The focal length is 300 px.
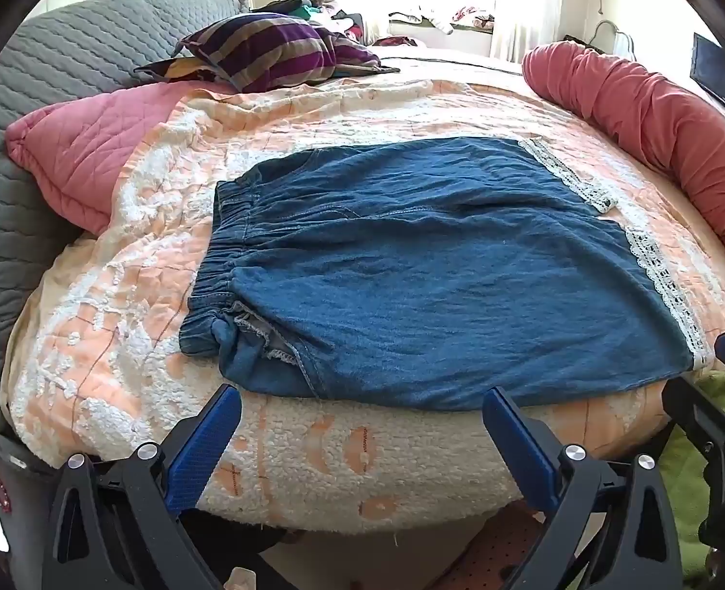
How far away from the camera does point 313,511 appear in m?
0.15

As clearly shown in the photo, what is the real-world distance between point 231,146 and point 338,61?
0.51m

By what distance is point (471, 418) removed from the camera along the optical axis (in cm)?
15.9

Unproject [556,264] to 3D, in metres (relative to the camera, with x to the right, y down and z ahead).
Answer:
(0.174, -0.028, 0.224)

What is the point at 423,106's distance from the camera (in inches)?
20.49

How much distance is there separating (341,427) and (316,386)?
0.094 ft

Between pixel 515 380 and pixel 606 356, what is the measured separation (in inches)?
3.67

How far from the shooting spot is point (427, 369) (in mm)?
168

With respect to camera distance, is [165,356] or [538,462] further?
[165,356]

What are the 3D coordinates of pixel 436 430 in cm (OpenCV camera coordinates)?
(4.4, 7.9, 15.8)

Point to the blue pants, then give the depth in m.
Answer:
[438,279], 0.222 m

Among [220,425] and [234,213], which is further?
[234,213]

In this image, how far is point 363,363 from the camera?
0.538 feet

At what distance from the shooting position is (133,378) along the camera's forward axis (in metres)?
0.17

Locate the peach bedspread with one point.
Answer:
(124,279)

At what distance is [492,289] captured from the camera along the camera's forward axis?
8.36 inches

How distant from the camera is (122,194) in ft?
0.94

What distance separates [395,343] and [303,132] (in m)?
0.42

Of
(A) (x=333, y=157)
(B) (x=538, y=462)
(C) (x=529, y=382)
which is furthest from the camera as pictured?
(A) (x=333, y=157)
